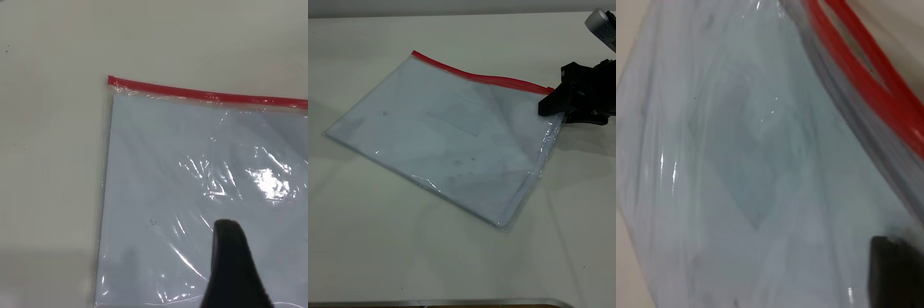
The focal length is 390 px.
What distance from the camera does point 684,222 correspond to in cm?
26.4

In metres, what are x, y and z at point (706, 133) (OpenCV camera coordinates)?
(-0.040, -0.013, 0.249)

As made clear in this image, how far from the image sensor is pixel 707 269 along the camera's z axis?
24.4 centimetres

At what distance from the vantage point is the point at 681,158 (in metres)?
0.27

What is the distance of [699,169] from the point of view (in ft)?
0.83

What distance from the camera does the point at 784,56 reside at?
203 mm

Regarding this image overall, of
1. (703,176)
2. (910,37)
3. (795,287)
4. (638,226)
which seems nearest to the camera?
(910,37)

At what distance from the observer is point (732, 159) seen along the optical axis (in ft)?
0.75

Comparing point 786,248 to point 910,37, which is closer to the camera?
point 910,37

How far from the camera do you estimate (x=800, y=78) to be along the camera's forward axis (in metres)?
0.20

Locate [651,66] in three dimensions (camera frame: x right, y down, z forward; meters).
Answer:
(-0.089, -0.066, 0.299)

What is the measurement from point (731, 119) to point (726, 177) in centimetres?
3.4

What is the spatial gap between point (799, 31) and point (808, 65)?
0.02 metres

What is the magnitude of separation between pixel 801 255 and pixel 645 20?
223 millimetres

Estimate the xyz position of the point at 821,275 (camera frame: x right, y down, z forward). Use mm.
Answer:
(24, 57, 181)

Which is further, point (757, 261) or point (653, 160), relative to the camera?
point (653, 160)

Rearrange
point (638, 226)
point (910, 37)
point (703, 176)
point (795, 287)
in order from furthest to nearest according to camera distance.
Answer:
point (638, 226)
point (703, 176)
point (795, 287)
point (910, 37)

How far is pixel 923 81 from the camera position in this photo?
14.8 cm

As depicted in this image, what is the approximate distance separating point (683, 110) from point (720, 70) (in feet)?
0.15

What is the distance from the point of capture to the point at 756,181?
0.22 m

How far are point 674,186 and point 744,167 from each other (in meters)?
0.07

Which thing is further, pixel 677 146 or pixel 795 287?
pixel 677 146

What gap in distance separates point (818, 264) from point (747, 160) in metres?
0.07
